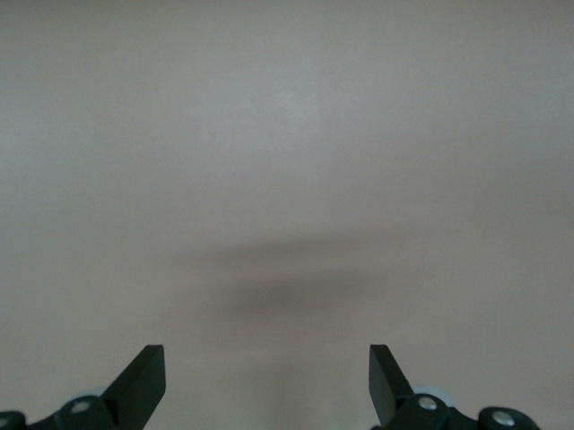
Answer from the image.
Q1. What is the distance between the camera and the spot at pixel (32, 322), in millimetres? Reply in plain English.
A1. 617 mm.

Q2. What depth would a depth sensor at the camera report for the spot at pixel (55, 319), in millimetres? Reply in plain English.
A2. I'd say 615 mm.

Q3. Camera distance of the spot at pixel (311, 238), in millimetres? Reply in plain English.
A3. Depth: 589 mm.

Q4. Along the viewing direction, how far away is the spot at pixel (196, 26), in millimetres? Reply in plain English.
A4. It's roughly 536 mm from the lens.

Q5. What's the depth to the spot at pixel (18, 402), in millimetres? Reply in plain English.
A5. Looks like 640 mm.

